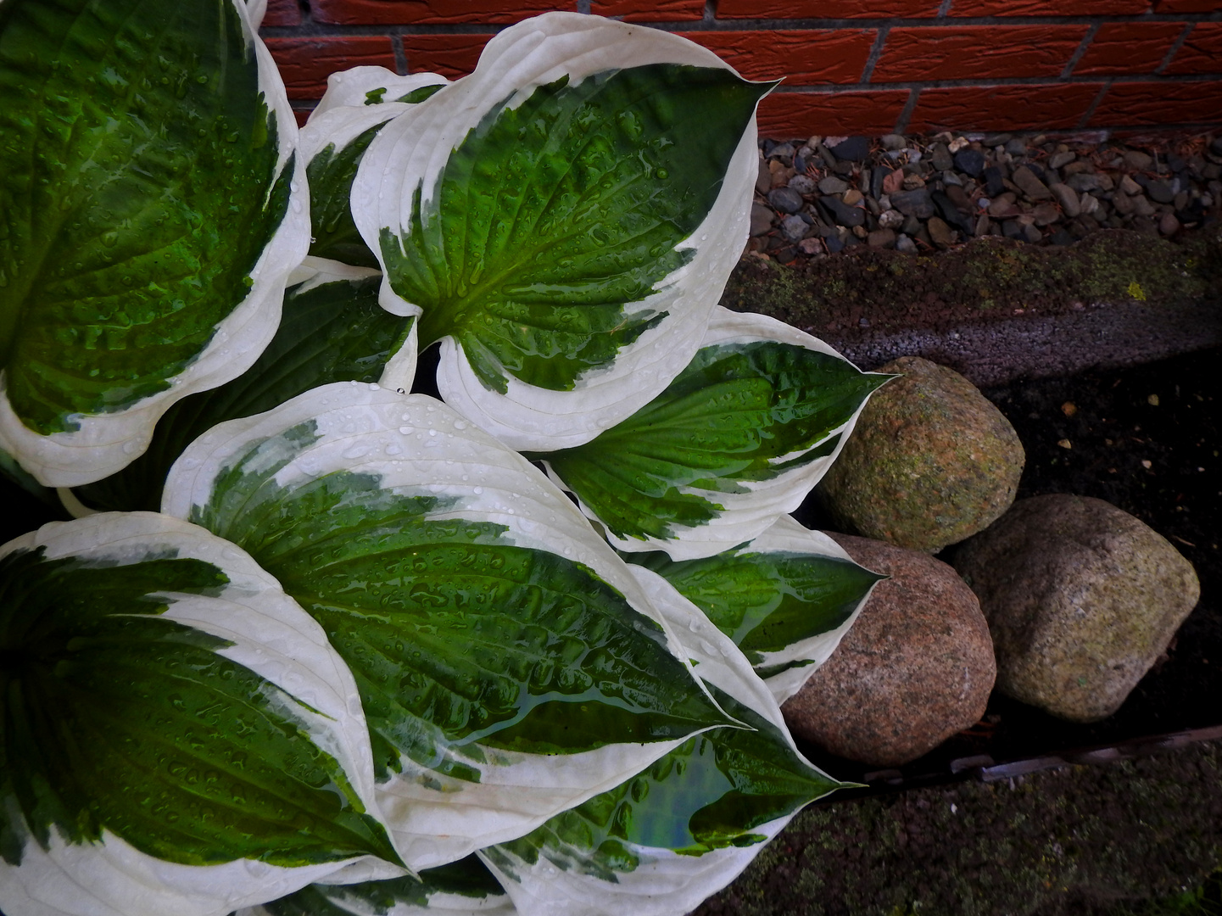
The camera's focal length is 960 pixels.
Looking at the picture, what's the actual width of the speckled rock located at [1077, 602]?
1) 19.4 cm
2) 12.6 cm
1
Which one's further back, the speckled rock located at [1077, 602] or the red brick located at [975, 53]?
1) the red brick
2) the speckled rock
1
Measure the red brick located at [975, 53] for me, longest side.
1) 46.9 cm
2) 22.9 cm
2
